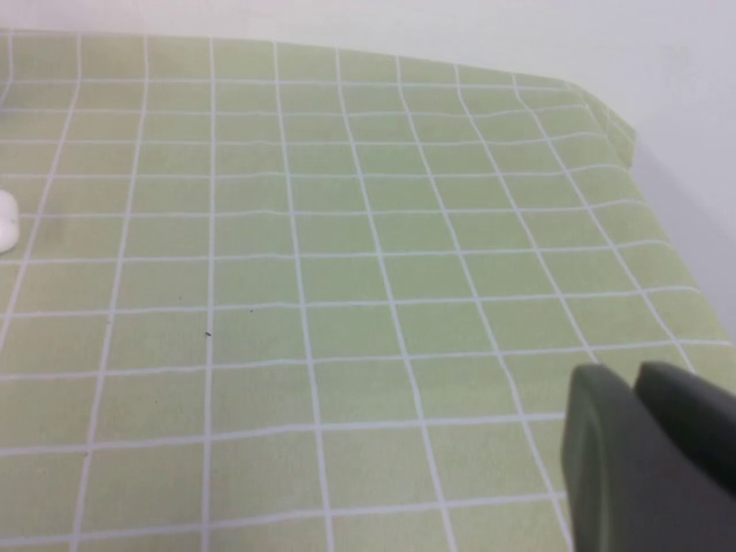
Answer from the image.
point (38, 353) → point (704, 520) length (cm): 34.8
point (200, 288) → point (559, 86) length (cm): 40.6
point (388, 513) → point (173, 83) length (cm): 41.0
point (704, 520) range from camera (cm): 7.0
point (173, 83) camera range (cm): 57.6
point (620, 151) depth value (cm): 64.2
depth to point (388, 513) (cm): 31.8
